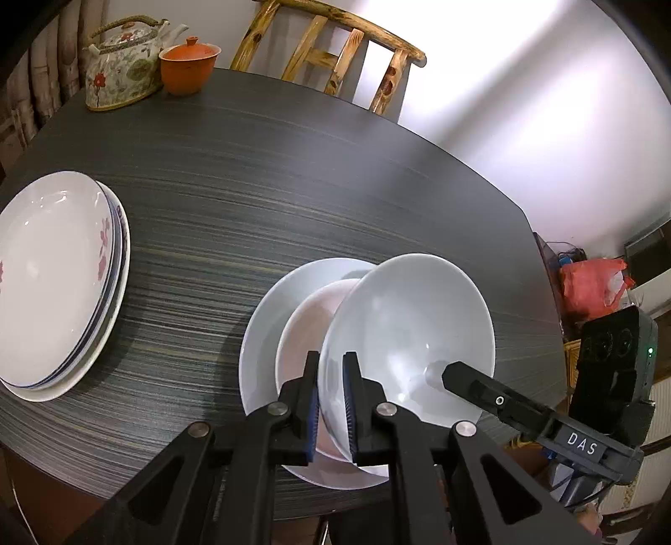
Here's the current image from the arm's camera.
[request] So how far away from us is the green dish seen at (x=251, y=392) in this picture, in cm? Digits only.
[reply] Not found.
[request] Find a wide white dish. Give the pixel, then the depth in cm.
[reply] (x=260, y=327), 13.7cm
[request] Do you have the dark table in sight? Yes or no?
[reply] Yes.
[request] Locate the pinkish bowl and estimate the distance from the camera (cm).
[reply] (x=310, y=319), 13.2cm
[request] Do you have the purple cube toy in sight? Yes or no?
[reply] No.
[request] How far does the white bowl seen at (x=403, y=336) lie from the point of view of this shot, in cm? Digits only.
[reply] 15.1
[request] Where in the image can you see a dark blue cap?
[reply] Not found.
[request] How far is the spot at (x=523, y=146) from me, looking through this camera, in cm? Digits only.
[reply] 54.6
